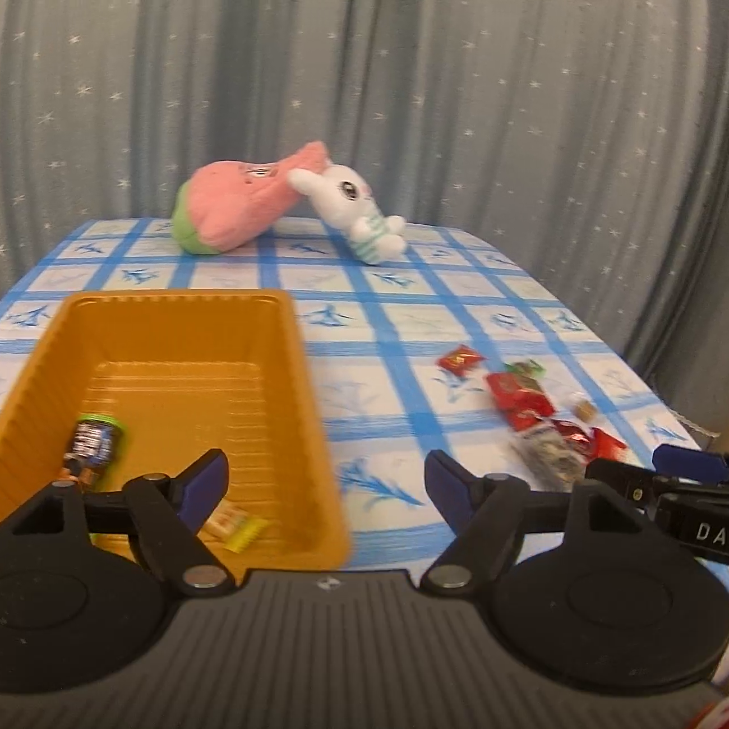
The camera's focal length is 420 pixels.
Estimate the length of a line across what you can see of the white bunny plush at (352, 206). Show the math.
Physical size: about 16.0 cm
Edge pixels: (321, 173), (398, 256)
Apparent size = sqrt((398 - 321)^2 + (256 - 173)^2) = 113 px
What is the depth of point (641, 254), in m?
0.954
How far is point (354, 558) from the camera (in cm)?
24.1
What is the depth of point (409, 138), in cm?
72.2
